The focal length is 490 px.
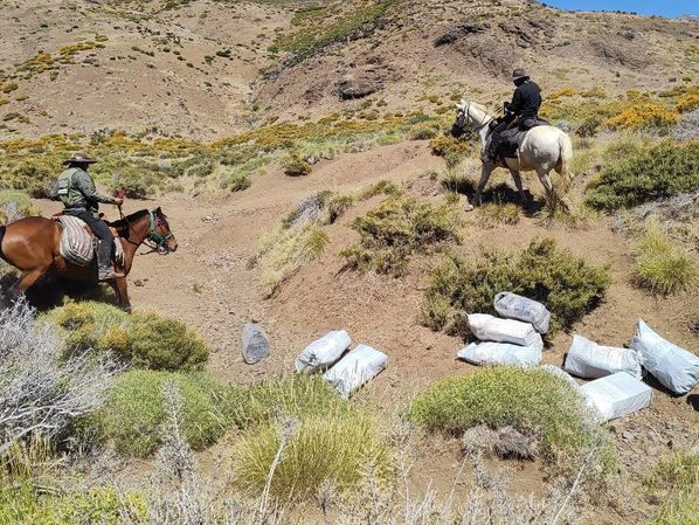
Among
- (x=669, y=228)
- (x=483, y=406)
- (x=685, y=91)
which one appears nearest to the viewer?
(x=483, y=406)

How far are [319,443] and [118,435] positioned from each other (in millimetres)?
2144

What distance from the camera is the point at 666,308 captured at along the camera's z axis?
6.69 m

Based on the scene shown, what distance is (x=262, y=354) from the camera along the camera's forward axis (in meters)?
7.88

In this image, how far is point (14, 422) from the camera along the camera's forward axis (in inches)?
174

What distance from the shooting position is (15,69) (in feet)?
143

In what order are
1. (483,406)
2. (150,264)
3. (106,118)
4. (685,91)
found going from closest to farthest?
(483,406), (150,264), (685,91), (106,118)

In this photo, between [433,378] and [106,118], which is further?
[106,118]

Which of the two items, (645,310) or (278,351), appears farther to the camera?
(278,351)

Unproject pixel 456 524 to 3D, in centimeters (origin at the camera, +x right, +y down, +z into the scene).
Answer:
(63, 154, 289)

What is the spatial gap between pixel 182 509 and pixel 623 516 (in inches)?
129

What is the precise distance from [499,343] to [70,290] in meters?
7.66

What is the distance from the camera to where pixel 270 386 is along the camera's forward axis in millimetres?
5234

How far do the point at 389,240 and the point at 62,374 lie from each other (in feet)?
18.1

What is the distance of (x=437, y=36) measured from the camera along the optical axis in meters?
43.2

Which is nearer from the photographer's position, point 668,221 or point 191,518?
point 191,518

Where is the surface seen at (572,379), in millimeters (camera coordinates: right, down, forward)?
(2540, 1328, 5440)

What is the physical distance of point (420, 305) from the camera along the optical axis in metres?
7.86

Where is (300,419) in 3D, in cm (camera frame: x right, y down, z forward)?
(-44, 144, 461)

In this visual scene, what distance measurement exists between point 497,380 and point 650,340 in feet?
6.85

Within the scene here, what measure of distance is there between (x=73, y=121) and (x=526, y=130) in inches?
1443

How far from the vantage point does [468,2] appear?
4873 centimetres

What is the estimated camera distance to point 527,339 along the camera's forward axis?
6309 mm
